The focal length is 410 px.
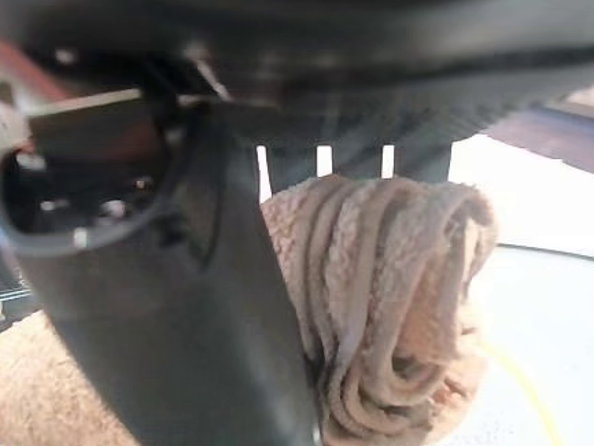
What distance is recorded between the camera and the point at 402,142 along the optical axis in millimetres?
73

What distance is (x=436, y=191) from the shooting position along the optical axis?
72 millimetres

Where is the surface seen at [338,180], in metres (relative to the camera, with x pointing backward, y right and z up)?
(-0.081, 0.008, 0.008)

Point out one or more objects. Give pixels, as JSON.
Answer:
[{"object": "folded cloth", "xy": [386, 303]}]

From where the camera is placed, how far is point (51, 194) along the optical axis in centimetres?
6.0

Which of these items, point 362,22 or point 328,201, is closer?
point 362,22

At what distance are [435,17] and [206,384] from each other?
61 millimetres

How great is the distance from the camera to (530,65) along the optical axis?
0.174ft

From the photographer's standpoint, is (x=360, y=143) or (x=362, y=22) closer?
(x=362, y=22)

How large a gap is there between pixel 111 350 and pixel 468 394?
0.229ft

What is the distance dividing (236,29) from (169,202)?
0.072 feet

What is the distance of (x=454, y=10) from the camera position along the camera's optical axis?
0.158 ft

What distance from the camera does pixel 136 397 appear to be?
0.216ft

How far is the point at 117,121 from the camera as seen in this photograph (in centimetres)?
5.7

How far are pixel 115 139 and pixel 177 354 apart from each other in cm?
3.2

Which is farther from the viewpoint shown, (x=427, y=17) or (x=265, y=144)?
(x=265, y=144)

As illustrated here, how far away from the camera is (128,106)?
0.056 meters

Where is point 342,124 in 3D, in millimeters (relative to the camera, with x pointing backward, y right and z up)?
(-66, 7, 15)
